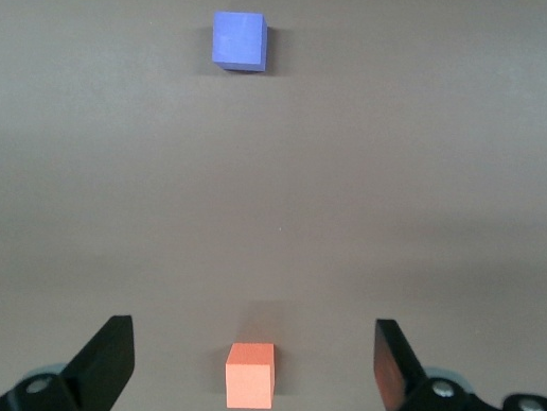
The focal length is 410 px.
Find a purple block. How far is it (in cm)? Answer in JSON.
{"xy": [239, 39], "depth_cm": 49.3}
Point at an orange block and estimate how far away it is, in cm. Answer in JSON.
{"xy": [250, 375], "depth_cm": 54.7}
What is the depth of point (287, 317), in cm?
59.2
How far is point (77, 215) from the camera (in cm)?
59.1
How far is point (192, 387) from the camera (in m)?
0.612
